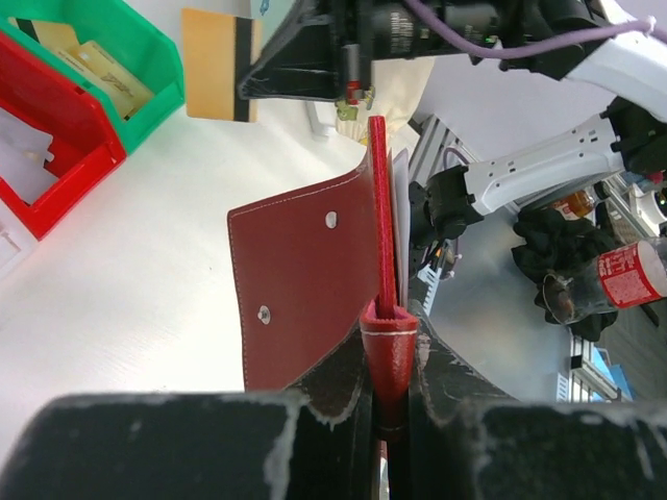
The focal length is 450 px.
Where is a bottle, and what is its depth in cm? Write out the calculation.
Pixel: (636, 275)
Endpoints: (627, 246), (642, 303)
Span in the image = sqrt((642 - 627)^2 + (303 - 246)^2) = 59 px
True span ≈ 10.2 cm
Depth = focal length * true span / span in the image = 450 * 10.2 / 59 = 77.8 cm
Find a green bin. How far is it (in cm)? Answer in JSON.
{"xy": [104, 21], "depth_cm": 47.6}
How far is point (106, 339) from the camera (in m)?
0.413
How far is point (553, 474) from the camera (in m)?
0.031
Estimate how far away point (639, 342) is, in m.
3.297
